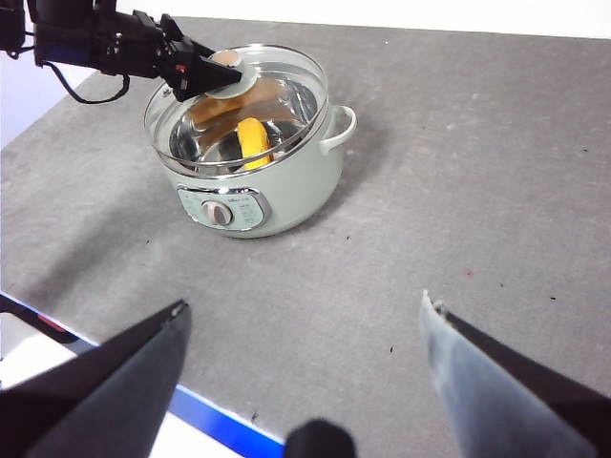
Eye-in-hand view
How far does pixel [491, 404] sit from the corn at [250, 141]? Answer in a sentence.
The distance is about 0.54 m.
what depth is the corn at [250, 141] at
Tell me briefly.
Close to 0.60 m.
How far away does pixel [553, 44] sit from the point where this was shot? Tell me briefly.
0.73 m.
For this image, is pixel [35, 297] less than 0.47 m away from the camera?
no
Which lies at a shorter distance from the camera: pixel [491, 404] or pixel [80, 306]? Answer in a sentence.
Pixel [491, 404] is in front.
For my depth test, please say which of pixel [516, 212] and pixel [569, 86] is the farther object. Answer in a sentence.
Pixel [569, 86] sits farther back.
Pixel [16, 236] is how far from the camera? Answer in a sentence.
Pixel [16, 236] sits about 0.70 m away.
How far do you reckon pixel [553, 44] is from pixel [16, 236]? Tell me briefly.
Around 0.94 m.
